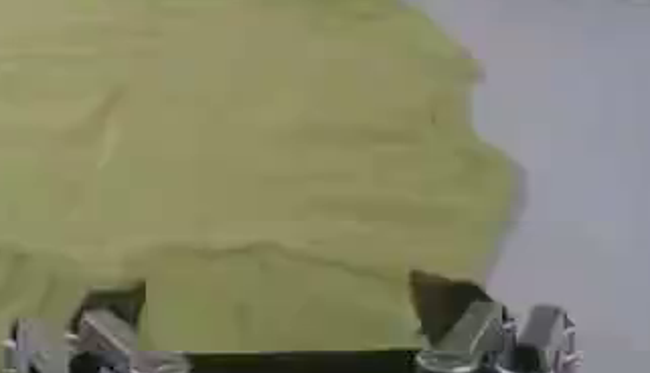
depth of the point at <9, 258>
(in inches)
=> 10.9 in
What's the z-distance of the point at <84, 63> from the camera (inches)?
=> 17.1 in
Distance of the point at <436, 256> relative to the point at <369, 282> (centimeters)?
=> 3.8 cm
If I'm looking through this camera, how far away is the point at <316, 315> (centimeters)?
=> 26.9 cm
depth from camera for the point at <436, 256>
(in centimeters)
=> 30.8 cm
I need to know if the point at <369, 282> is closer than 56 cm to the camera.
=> yes
